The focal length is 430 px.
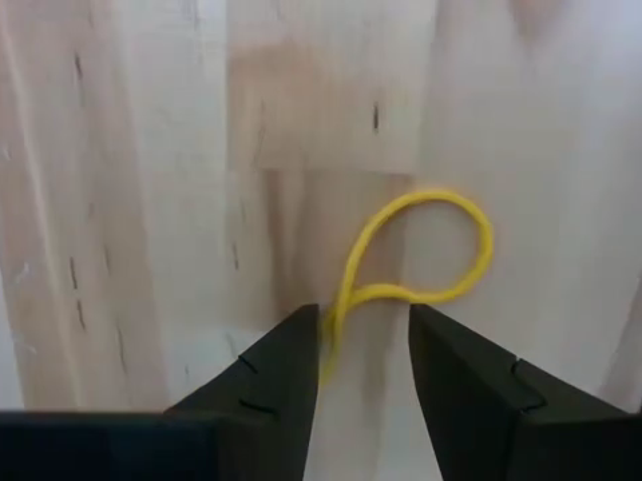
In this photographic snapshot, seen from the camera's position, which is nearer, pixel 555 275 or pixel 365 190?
pixel 365 190

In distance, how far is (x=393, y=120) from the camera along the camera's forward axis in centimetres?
9.8

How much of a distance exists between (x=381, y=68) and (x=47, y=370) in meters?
0.102

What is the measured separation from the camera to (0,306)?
0.305 feet

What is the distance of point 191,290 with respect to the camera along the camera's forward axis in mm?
101

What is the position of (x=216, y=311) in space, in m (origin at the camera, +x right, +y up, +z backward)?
(-0.025, -0.017, -0.104)

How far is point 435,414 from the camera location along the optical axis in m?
0.088

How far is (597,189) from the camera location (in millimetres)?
115

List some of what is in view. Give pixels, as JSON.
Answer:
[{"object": "yellow rubber band", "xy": [416, 254]}]

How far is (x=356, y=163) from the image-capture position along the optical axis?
0.326ft

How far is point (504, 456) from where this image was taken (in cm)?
6.1

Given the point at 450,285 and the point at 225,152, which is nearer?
the point at 225,152

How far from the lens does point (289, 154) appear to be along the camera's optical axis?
0.313ft

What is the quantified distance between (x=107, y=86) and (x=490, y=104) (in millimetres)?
83

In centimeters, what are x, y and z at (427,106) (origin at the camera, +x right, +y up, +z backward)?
(2.4, 3.1, -9.8)

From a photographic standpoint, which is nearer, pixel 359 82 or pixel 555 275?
pixel 359 82

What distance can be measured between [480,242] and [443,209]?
1.5 centimetres
